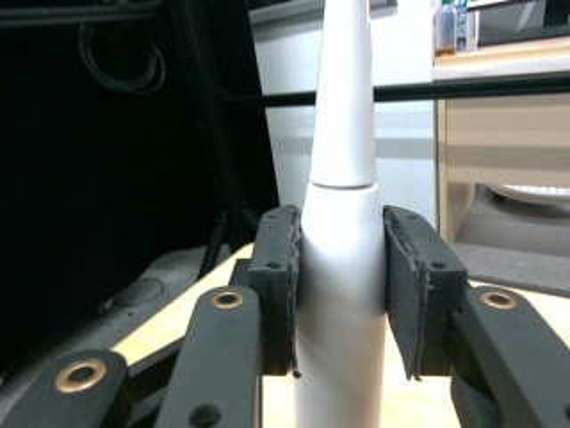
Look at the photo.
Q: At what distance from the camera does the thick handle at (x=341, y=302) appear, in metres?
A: 0.09 m
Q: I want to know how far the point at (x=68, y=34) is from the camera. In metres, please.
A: 1.14 m
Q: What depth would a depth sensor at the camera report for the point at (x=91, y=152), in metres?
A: 1.25 m
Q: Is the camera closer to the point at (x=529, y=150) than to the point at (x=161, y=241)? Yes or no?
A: yes
